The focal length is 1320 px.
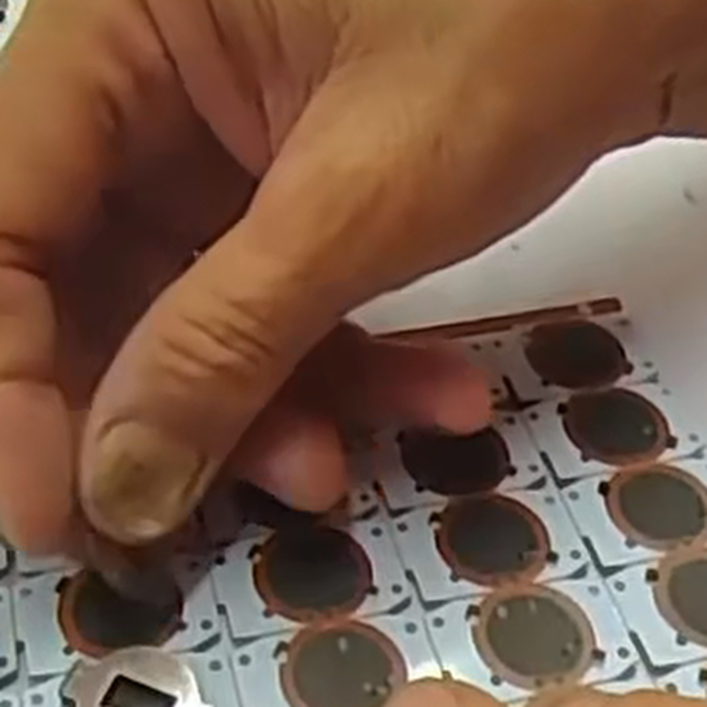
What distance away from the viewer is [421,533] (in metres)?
0.22

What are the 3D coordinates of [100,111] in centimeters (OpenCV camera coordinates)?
(-3.6, -3.4, 18.2)

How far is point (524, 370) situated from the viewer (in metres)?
0.25

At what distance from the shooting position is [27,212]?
18.3cm

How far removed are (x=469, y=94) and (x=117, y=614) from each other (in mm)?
94

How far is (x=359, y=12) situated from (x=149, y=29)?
3.0 centimetres

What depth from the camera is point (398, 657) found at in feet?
0.67

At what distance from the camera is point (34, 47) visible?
0.597 feet

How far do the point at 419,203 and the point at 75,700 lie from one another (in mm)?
84

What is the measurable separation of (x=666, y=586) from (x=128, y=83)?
0.378ft

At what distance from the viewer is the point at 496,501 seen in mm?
225

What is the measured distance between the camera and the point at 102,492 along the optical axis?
19.0cm

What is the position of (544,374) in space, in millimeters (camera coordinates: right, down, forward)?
(35, 3, 247)

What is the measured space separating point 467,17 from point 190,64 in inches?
1.57

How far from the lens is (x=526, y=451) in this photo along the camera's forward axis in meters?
0.23

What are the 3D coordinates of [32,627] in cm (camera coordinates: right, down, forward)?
(-4.8, 4.0, 20.2)

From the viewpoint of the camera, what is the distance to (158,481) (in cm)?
19.2
